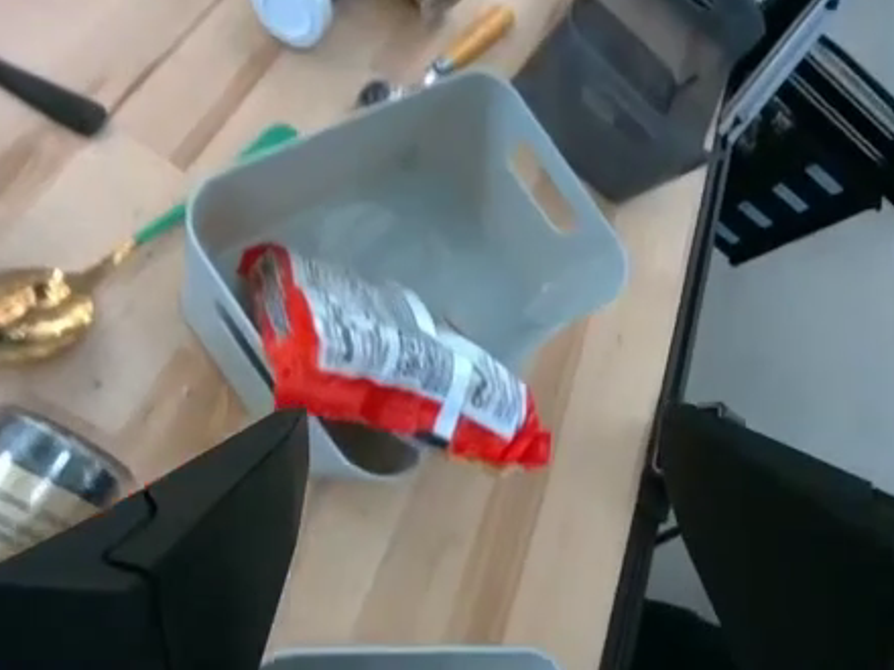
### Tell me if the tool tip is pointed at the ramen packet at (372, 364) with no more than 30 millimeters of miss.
No

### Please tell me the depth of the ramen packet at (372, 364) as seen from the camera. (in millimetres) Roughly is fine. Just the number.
227

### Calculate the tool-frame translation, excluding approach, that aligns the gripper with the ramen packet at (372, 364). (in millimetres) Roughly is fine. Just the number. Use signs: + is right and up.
[-29, -38]

